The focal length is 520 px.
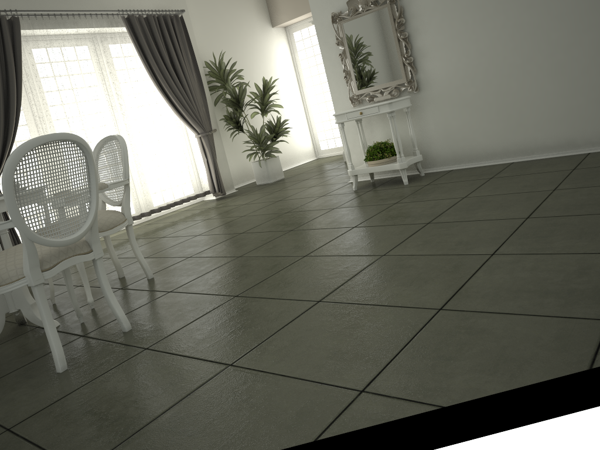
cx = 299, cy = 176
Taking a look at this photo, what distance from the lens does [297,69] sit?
9587 millimetres

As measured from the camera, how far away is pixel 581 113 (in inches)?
169

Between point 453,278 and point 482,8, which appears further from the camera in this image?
point 482,8

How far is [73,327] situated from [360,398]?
2.07 meters

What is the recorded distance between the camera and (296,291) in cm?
266

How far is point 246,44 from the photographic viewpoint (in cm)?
872

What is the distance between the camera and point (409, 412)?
1441 mm

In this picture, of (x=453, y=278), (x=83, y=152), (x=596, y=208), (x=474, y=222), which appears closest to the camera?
(x=453, y=278)

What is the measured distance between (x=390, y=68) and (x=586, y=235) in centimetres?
310

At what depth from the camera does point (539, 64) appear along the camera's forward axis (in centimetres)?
439

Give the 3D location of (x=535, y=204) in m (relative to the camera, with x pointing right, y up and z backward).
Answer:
(1.45, -0.17, -3.18)

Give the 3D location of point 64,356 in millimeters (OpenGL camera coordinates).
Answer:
(-1083, -828, -2375)

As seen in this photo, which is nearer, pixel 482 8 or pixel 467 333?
pixel 467 333

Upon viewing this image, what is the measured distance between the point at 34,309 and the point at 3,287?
827mm

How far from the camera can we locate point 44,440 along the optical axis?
1782mm

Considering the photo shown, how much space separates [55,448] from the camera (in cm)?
171

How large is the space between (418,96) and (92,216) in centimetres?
353

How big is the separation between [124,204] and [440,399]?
273 centimetres

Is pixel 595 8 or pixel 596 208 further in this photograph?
pixel 595 8

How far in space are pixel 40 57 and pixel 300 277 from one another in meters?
4.47

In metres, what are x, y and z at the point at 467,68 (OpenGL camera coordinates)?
(1.55, 1.00, -4.78)

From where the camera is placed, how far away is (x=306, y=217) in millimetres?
4493

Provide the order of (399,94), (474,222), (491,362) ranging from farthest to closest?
1. (399,94)
2. (474,222)
3. (491,362)
